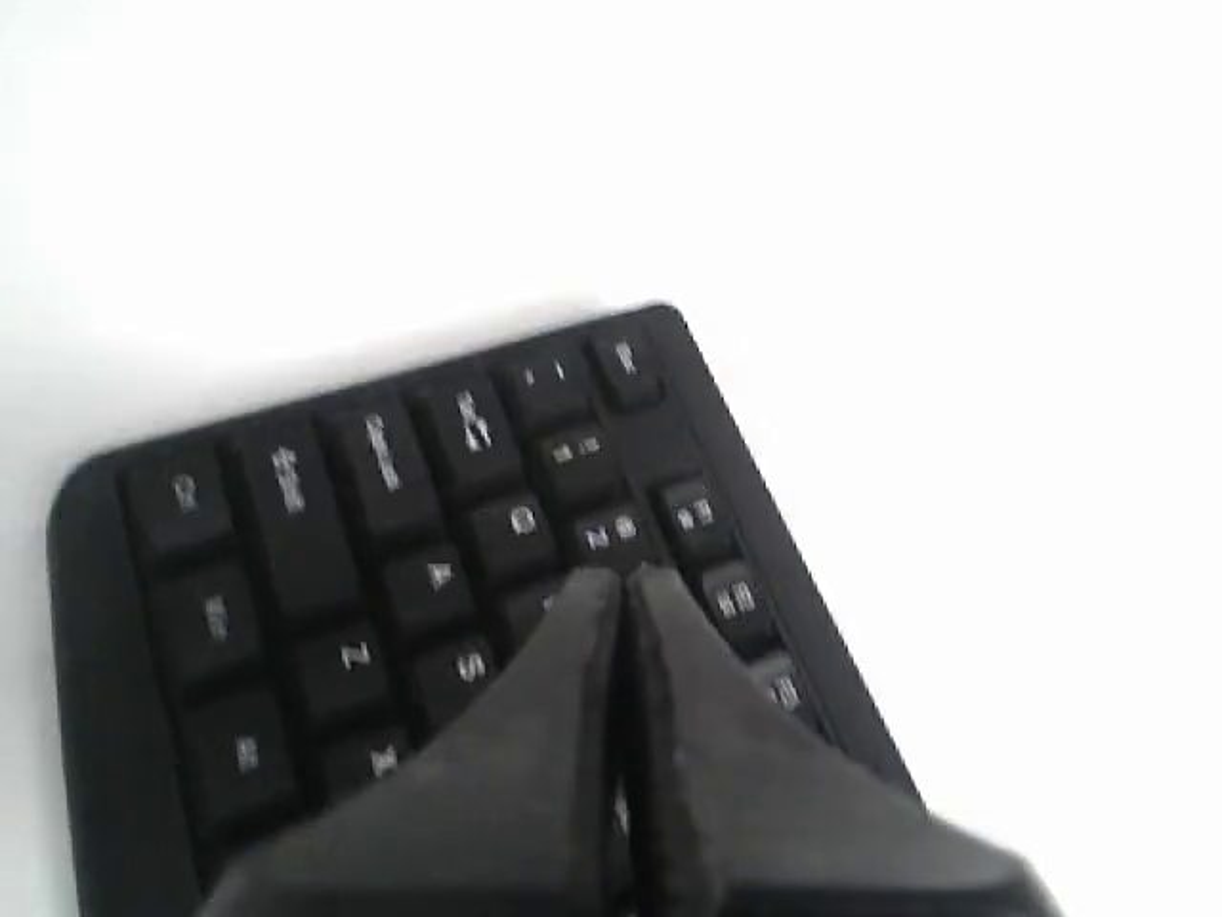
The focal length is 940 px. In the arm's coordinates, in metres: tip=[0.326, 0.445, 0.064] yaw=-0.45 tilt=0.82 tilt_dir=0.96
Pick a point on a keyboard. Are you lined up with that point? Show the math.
Keyboard: at (325, 554)
Where the gripper would land if lowered vertically: (540, 753)
Error right in the picture ≈ -0.045 m
Error up in the picture ≈ 0.034 m
Picture right, in the arm's axes = (cos(yaw), sin(yaw)) = (cos(-0.45), sin(-0.45)) = (0.900, -0.435)
Picture up, in the arm's axes = (-sin(yaw), cos(yaw)) = (0.435, 0.900)
Move = error right * picture right + error up * picture up = -0.045 * (0.900, -0.435) + 0.034 * (0.435, 0.900) = (-0.026, 0.050) m
Goal = tip + move = (0.326, 0.445) + (-0.026, 0.050) = (0.300, 0.495) m
Length of the move = sqrt((-0.026)^2 + 0.050^2) = 0.056 m
Lined up (within 0.02 m)? 0.056 >= 0.02, so no
